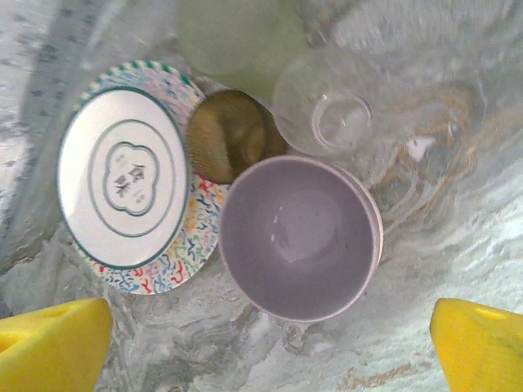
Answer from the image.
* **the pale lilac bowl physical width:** 11.1 cm
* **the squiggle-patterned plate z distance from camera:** 34.1 cm
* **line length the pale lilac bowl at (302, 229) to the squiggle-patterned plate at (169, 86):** 20.8 cm
